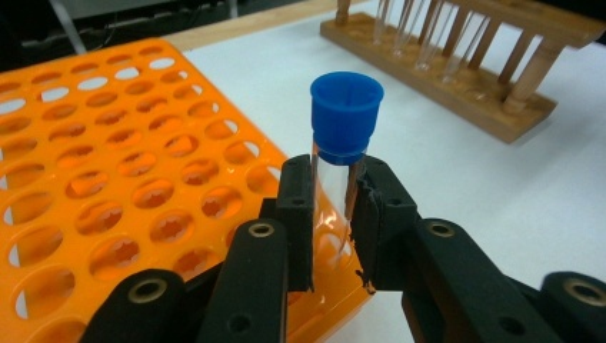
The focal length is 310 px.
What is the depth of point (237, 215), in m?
0.131
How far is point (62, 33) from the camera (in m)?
1.686
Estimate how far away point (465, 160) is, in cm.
22.9
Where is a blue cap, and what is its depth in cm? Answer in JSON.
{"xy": [346, 92], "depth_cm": 7.2}
